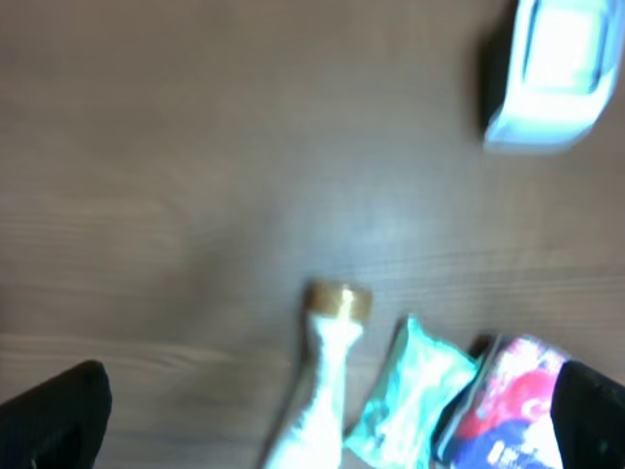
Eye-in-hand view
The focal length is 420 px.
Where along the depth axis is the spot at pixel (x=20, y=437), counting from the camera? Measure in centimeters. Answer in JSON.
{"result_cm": 6.8}
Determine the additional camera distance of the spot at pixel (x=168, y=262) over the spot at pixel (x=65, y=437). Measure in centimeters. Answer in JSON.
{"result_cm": 29.9}
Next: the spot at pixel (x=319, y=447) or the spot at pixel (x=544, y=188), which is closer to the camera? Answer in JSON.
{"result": "spot at pixel (x=319, y=447)"}
